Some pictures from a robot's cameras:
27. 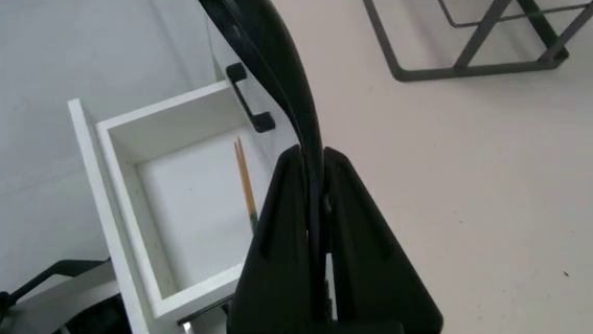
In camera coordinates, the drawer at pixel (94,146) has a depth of 511 mm.
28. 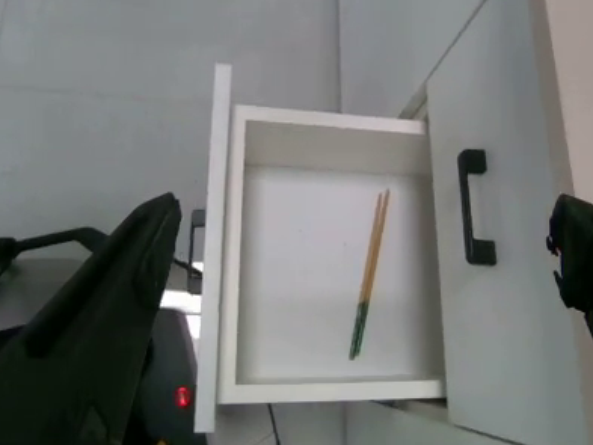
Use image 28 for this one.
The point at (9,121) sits 1093 mm from the camera.
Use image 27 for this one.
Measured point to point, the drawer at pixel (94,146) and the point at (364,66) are 435 mm apart.
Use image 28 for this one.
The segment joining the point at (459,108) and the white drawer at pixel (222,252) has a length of 285 mm.
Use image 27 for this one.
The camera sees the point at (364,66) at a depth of 274 mm.
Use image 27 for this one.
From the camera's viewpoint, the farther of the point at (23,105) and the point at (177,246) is the point at (23,105).
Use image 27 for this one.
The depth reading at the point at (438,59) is 274 mm.
